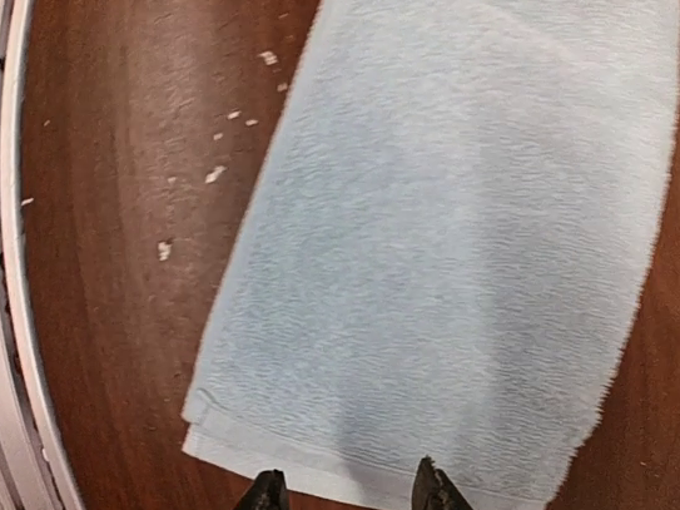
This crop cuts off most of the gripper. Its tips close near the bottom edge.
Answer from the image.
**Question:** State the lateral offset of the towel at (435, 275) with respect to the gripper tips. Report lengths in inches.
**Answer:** right by 1.2 in

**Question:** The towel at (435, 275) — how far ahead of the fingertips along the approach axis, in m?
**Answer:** 0.071 m

